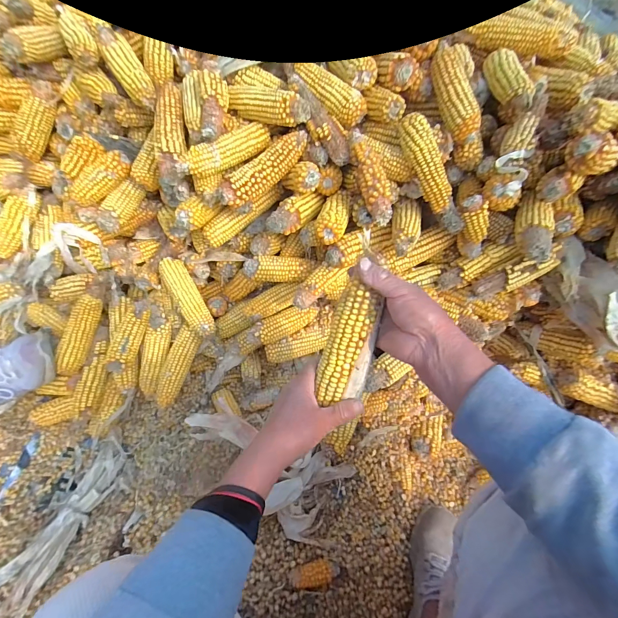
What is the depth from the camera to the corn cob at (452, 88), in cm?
51.3
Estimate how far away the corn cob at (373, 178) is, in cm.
51.3
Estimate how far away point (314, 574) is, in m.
0.526
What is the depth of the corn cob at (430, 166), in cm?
50.4
